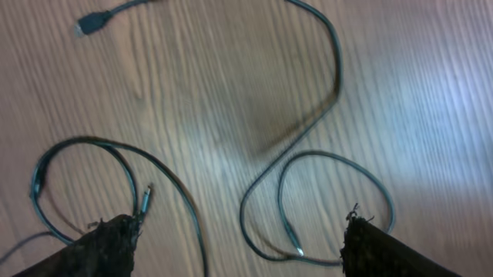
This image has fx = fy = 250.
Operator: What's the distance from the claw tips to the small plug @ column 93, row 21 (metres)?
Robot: 0.292m
